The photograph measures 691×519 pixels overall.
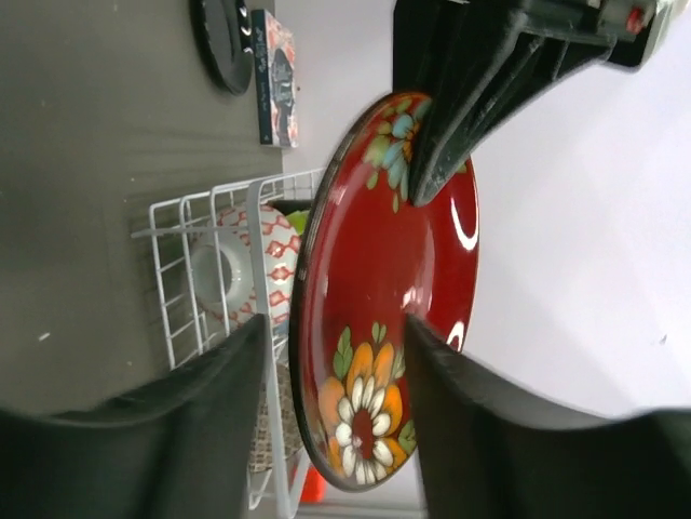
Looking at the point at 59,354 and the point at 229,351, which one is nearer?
the point at 229,351

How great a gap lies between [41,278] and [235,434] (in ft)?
0.74

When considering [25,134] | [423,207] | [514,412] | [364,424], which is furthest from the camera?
[25,134]

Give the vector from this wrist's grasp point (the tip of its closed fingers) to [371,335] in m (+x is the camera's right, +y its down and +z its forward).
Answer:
(0.015, 0.010, 0.030)

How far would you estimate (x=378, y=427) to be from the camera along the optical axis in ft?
0.61

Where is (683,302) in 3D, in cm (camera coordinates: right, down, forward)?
(59.8, 6.9, 73.9)

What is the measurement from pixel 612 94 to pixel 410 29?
70.3 centimetres

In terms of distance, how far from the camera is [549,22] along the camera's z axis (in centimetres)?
15.4

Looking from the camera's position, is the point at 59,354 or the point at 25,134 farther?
the point at 59,354

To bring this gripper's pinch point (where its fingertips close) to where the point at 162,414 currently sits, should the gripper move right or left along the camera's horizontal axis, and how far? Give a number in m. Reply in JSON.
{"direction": "left", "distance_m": 0.024}

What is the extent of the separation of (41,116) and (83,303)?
12.3 cm

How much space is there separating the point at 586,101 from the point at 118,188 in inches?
28.72

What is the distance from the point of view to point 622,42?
0.22 meters

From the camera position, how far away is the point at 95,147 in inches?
11.91

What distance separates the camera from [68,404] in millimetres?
275

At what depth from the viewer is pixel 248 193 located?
0.31 m

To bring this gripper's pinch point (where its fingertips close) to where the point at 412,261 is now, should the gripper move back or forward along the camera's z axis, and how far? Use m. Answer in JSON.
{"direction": "forward", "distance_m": 0.054}

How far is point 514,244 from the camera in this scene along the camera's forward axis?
770 mm

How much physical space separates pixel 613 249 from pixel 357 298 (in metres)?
0.74

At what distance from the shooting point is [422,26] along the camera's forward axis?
164mm

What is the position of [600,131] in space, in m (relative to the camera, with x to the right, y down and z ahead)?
(0.434, -0.224, 0.711)

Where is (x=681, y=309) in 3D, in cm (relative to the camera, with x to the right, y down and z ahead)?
(59.7, 8.2, 74.2)

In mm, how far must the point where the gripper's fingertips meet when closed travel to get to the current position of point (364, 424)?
56

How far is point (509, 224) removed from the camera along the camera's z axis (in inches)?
30.12

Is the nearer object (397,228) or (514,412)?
(514,412)

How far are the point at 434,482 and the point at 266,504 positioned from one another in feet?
2.25

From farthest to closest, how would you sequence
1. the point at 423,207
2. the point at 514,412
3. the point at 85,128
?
1. the point at 85,128
2. the point at 423,207
3. the point at 514,412
